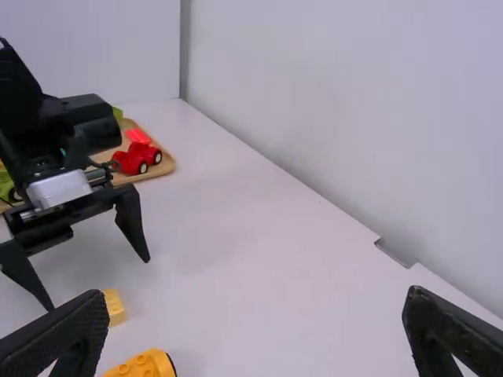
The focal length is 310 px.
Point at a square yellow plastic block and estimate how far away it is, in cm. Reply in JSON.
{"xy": [115, 308], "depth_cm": 32.5}
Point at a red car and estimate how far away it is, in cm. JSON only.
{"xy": [135, 161], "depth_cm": 54.9}
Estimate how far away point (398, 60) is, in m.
0.454
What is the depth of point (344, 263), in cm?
45.9
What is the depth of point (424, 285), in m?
0.446
